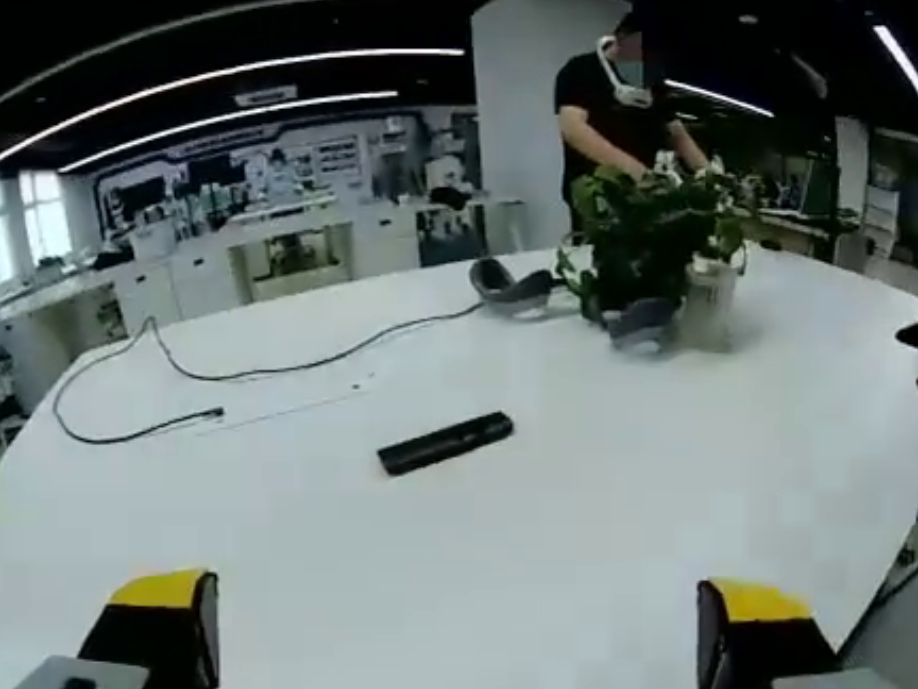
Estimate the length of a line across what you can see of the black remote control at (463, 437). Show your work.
True span ~ 14.9 cm
Edge pixels: (381, 465), (512, 422)
Span in pixels = sqrt((512 - 381)**2 + (465 - 422)**2) = 138 px
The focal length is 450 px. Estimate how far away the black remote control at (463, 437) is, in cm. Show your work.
Distance = focal length * true span / span in pixels = 450 * 14.9 / 138 = 48.6 cm
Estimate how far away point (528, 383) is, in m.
0.589
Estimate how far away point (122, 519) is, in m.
0.361
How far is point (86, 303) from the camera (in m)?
2.366
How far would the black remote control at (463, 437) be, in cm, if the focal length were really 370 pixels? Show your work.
Distance = focal length * true span / span in pixels = 370 * 14.9 / 138 = 39.9 cm
